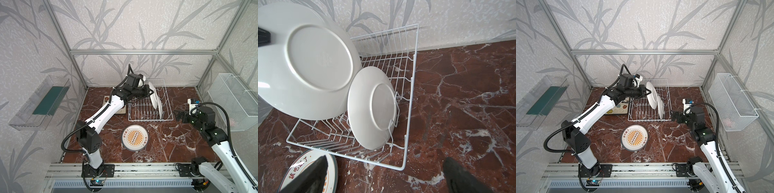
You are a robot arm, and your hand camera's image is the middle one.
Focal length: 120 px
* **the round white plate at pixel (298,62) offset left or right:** left 13cm
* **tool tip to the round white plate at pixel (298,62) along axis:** 13cm
